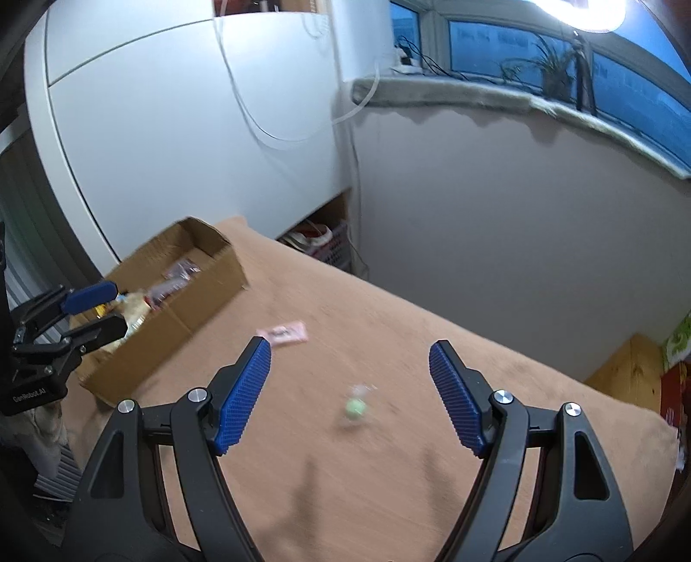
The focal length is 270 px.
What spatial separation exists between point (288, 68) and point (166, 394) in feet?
2.002

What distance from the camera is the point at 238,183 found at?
0.478m

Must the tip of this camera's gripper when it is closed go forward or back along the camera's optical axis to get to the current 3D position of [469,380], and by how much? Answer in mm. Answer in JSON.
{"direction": "back", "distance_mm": 49}

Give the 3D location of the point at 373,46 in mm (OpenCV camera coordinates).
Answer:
(78, -673, 571)

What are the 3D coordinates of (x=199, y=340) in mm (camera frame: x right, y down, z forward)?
(-168, 76, 263)

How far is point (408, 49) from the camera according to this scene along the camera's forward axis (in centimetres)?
67.7

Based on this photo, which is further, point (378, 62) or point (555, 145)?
point (378, 62)

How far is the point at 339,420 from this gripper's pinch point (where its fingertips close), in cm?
10.6

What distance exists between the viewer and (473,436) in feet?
0.206

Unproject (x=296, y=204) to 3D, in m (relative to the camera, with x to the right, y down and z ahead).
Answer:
(-0.125, -0.171, 0.633)

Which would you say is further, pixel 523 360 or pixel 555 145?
pixel 555 145

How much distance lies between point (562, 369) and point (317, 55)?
1153 millimetres

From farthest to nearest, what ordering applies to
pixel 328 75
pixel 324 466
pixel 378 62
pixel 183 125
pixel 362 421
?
1. pixel 378 62
2. pixel 328 75
3. pixel 183 125
4. pixel 362 421
5. pixel 324 466

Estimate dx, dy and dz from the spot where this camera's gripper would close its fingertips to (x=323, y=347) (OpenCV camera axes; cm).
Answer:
(-2.4, 3.3, 11.8)

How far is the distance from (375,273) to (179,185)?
0.724 meters

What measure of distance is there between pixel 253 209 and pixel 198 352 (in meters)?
0.363

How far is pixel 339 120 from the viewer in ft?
2.027

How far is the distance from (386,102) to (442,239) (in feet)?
1.259

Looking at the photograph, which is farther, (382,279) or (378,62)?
(382,279)

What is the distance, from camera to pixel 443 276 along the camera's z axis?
2.494ft

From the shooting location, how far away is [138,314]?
0.245m

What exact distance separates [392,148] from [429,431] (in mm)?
616

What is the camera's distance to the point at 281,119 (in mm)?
489

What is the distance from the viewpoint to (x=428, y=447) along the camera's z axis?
0.168m

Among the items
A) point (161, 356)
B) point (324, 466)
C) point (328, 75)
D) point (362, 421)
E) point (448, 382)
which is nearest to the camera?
point (448, 382)

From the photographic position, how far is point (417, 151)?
1.878 feet

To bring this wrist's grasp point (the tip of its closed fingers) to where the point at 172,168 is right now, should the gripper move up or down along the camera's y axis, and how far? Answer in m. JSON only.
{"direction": "up", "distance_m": 0.214}
